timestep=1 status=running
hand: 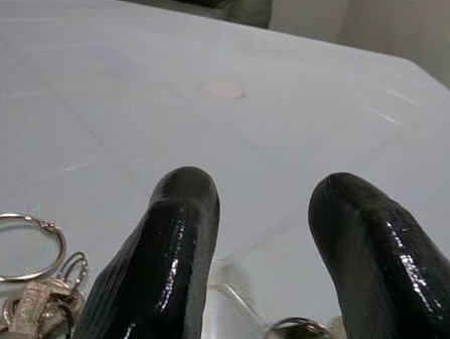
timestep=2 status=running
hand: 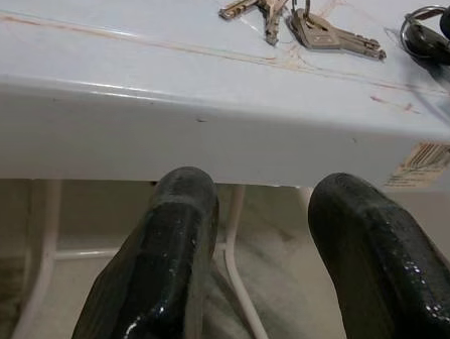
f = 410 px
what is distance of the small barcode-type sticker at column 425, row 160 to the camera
20.0 centimetres
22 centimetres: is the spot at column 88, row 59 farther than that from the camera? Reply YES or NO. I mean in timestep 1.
YES
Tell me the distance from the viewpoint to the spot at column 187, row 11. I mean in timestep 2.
18.0 centimetres
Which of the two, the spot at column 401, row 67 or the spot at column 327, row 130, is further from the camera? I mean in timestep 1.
the spot at column 401, row 67
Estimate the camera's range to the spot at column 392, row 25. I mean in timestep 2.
26.4 centimetres
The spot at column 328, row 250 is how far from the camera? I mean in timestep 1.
9.4 centimetres
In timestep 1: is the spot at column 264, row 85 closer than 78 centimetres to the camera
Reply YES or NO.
YES
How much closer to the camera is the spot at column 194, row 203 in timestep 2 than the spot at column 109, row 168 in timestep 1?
18.6 centimetres
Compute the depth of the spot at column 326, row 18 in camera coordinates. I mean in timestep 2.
23.2 centimetres
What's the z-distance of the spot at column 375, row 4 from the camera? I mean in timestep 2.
28.5 centimetres
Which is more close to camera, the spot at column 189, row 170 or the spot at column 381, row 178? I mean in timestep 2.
the spot at column 189, row 170
